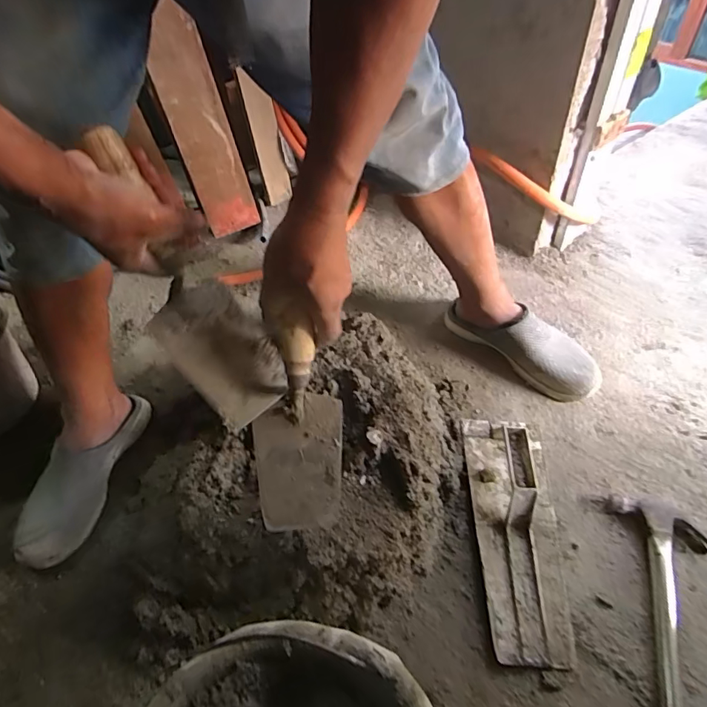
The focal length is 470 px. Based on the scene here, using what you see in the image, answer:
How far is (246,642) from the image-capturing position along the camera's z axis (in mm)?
396

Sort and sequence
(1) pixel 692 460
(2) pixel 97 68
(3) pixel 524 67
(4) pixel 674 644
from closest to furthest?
(2) pixel 97 68 < (4) pixel 674 644 < (1) pixel 692 460 < (3) pixel 524 67

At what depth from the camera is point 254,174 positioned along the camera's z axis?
3.531 ft

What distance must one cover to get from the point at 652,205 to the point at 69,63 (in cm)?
102.2

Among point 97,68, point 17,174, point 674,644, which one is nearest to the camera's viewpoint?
point 17,174

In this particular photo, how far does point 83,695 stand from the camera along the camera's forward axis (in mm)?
519

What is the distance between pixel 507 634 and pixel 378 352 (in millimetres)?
384

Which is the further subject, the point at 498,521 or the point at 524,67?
the point at 524,67

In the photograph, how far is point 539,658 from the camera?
0.498 m

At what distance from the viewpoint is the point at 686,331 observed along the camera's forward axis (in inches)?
30.11

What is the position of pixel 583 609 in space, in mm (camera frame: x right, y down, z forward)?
(261, 290, 532)

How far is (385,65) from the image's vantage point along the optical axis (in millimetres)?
324

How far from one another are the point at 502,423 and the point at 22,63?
26.00 inches

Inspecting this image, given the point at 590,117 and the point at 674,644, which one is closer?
the point at 674,644

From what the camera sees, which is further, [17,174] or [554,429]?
[554,429]

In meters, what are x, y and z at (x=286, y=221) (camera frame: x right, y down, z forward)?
(-0.055, -0.108, 0.390)

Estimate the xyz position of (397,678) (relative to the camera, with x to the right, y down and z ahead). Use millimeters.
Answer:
(35, 259, 371)

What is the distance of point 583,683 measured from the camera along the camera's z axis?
0.490 meters

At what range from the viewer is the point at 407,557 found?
54.0 cm

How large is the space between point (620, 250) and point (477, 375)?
40.9 cm

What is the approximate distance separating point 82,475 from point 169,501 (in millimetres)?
131

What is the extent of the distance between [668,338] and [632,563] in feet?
1.250

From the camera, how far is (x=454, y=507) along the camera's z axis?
24.14 inches
